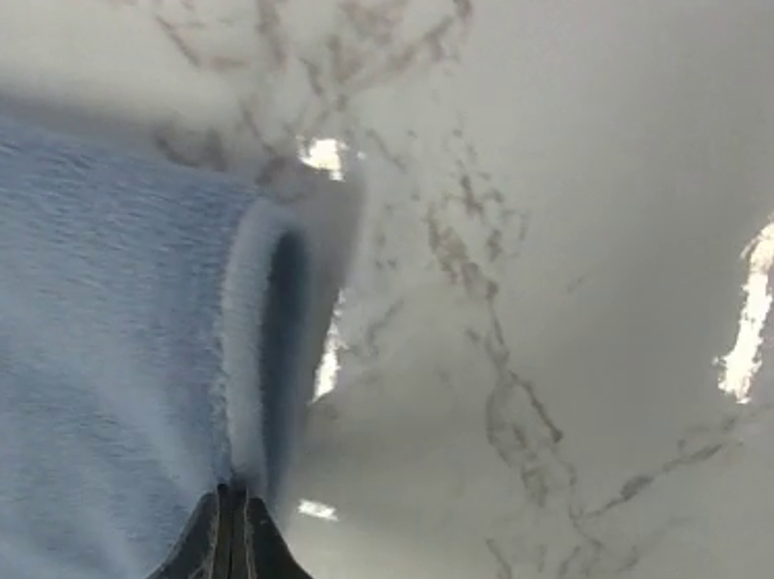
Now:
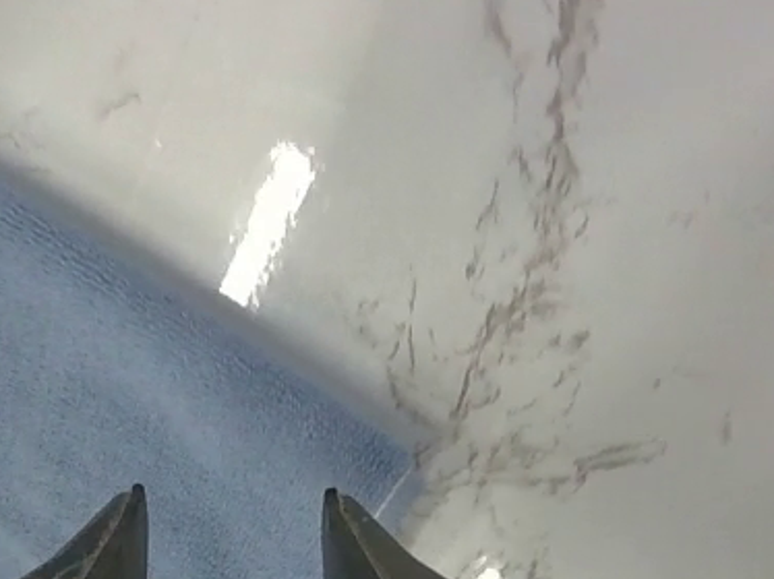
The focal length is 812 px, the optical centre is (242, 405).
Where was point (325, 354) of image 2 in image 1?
[88, 52]
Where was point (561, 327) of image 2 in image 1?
out of view
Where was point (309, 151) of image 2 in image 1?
out of view
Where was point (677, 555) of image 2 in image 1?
[661, 39]
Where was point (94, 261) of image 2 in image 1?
out of view
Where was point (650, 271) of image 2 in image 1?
out of view
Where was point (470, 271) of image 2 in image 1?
out of view
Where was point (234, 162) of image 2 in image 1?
out of view
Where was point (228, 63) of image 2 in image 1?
out of view
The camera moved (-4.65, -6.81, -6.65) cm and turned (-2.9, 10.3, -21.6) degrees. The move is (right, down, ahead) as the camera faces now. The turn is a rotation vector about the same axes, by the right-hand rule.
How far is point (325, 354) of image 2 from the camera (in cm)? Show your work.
Match in image 1: (88, 52)
Lens distortion: small
Without the rotation = (88, 52) rotated by (2.9, -10.3, 21.6) degrees = (89, -74)
Shift in y = -74 - 354 = -428 px
Pixels from centre = -74 - 405 = -479 px
Depth = (focal length * move down - pixels from centre * move ahead) / shift = (812 * (-6.81) - (-479) * (-6.65)) / (-428) = (-5529.72 - 3185.35) / (-428) = -8715.07 / (-428) = 20.4 cm
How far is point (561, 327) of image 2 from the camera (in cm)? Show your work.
Match in image 1: out of view, so can't triangulate
Depth by eye: about 18.0 cm
